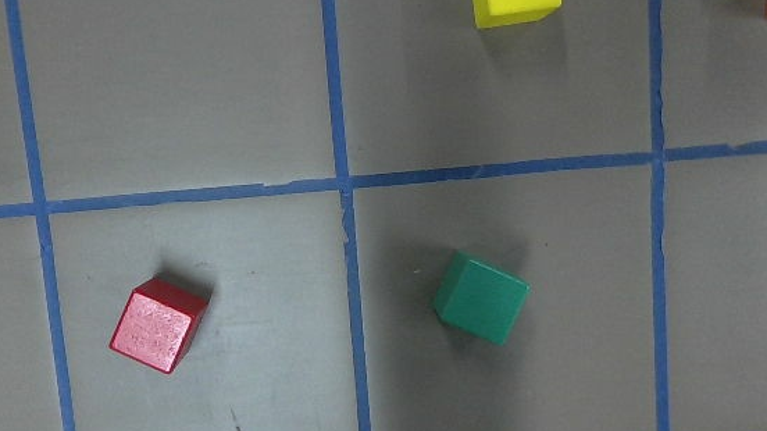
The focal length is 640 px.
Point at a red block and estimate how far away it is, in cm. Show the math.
Location: (160, 320)
Edges: (141, 362), (175, 286)
Size in the image = √((175 − 141)² + (362 − 286)²) = 83 px
Physical size ≈ 6.3 cm
Distance from the camera = focal length × physical size ÷ size in the image = 640 × 6.3 ÷ 83 = 48.6 cm
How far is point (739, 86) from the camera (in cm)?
48.6
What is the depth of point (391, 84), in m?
0.49
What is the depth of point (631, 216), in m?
0.50
